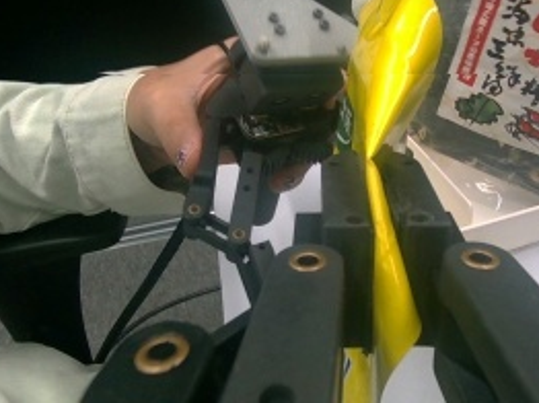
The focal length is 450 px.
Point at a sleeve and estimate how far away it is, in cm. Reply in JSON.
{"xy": [15, 153], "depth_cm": 30.9}
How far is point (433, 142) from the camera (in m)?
0.391
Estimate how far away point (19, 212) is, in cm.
34.7
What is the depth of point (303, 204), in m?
0.423
